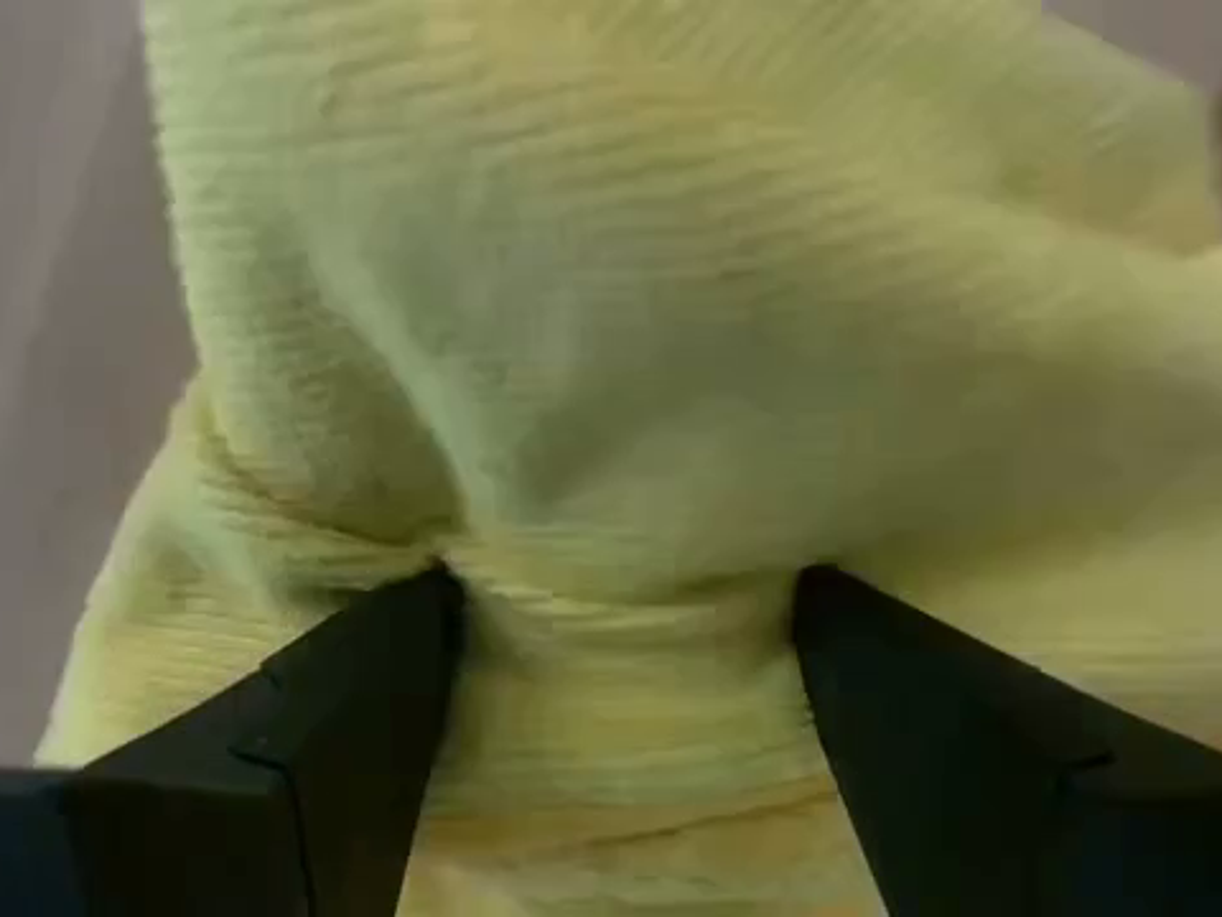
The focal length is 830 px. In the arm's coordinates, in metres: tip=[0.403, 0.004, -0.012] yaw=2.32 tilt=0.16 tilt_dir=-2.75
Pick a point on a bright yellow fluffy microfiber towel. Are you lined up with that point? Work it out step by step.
Bright yellow fluffy microfiber towel: at (709, 294)
Spot straight below the gripper: (634, 610)
Offset right in the picture ≈ 0.005 m
Offset up in the picture ≈ 0.041 m
Picture right, in the arm's axes = (cos(yaw), sin(yaw)) = (cos(2.32), sin(2.32)) = (-0.681, 0.732)
Picture up, in the arm's axes = (-sin(yaw), cos(yaw)) = (-0.732, -0.681)
Move = offset right × picture right + offset up × picture up = 0.005 × (-0.681, 0.732) + 0.041 × (-0.732, -0.681) = (-0.033, -0.024) m
Target = tip + move = (0.403, 0.004) + (-0.033, -0.024) = (0.370, -0.020) m
Distance to move = √((-0.033)² + (-0.024)²) = 0.041 m
Lined up (within 0.02 m)? 0.041 ≥ 0.02, so no
